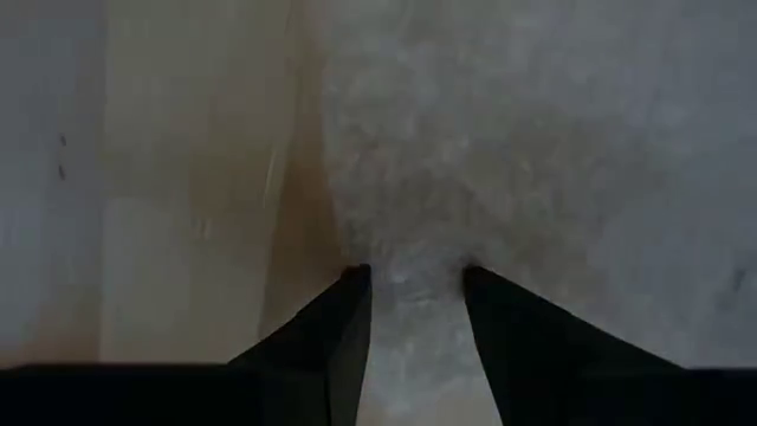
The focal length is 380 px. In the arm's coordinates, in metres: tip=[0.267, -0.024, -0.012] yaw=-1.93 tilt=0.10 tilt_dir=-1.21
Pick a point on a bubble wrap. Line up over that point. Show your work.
Bubble wrap: pixel (408, 255)
Spot straight below the gripper: (416, 283)
Gap right in the image ≈ -0.003 m
Gap up in the image ≈ 0.012 m
Image right, in the arm's axes = (cos(yaw), sin(yaw)) = (cos(-1.93), sin(-1.93)) = (-0.352, -0.936)
Image up, in the arm's axes = (-sin(yaw), cos(yaw)) = (0.936, -0.352)
Move = gap right × image right + gap up × image up = -0.003 × (-0.352, -0.936) + 0.012 × (0.936, -0.352) = (0.012, -0.001) m
New position = tip + move = (0.267, -0.024) + (0.012, -0.001) = (0.279, -0.025) m
Distance to move = √(0.012² + (-0.001)²) = 0.012 m
Lined up to begin with (within 0.02 m)? 0.012 < 0.02, so yes
